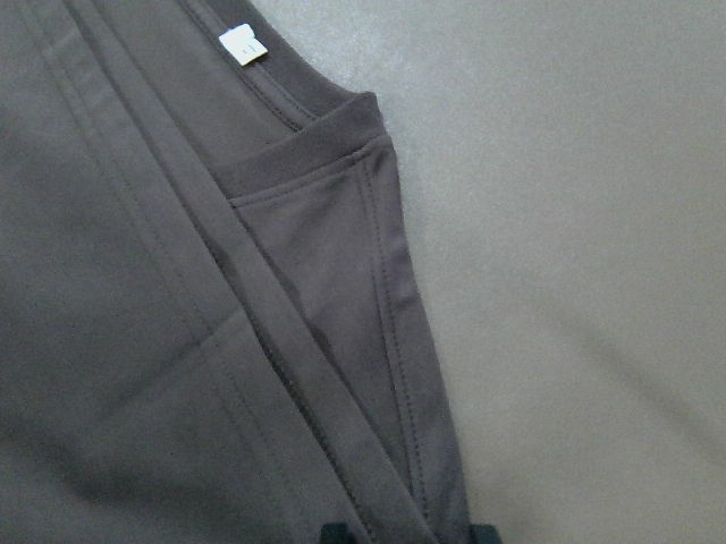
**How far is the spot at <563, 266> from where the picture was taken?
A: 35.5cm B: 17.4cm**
B

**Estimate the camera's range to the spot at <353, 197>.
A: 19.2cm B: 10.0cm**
A

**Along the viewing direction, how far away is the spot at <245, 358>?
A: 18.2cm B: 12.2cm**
A

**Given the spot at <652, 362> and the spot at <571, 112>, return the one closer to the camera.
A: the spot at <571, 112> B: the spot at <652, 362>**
B

